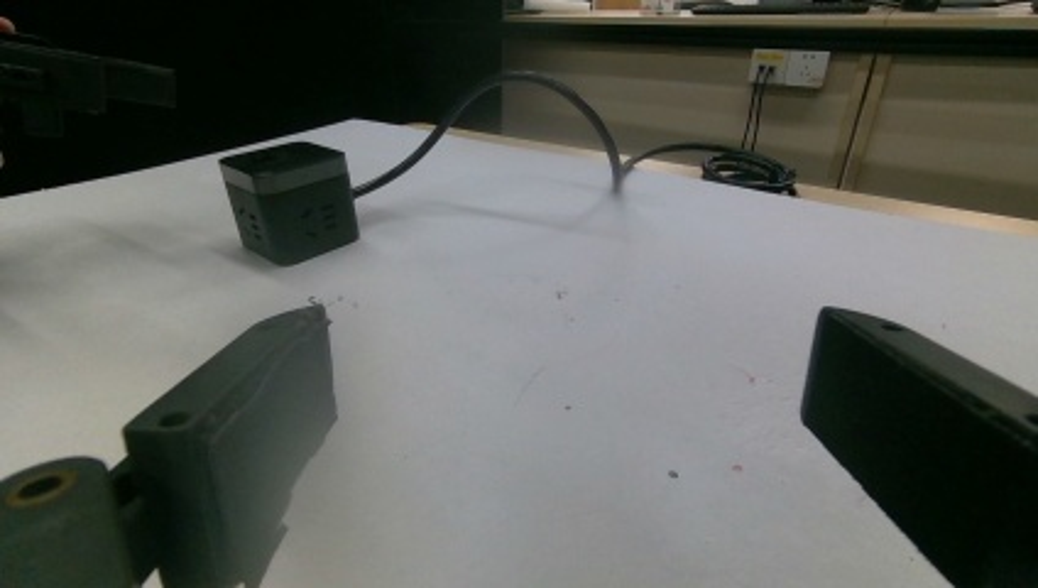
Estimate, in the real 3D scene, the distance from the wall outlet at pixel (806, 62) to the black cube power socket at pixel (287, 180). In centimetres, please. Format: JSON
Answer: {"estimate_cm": 132.2}
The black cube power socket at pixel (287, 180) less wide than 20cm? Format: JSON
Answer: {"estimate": true}
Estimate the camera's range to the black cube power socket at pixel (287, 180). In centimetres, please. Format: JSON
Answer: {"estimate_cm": 29.8}
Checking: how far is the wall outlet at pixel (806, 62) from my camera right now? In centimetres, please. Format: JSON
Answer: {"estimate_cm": 123.4}
